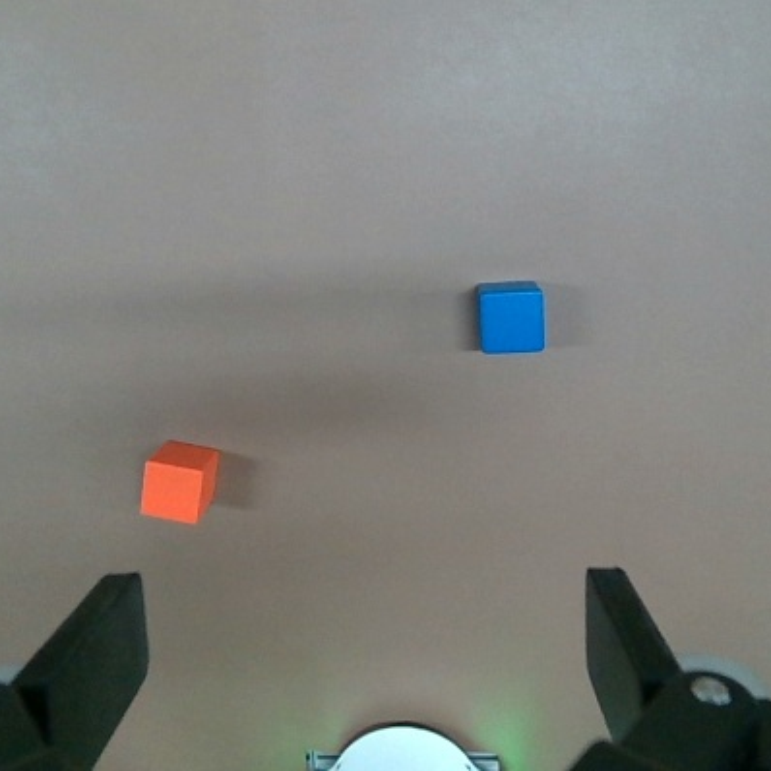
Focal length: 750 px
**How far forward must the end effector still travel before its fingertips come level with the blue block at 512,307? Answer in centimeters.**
42.6

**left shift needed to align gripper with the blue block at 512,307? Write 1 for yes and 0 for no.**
0

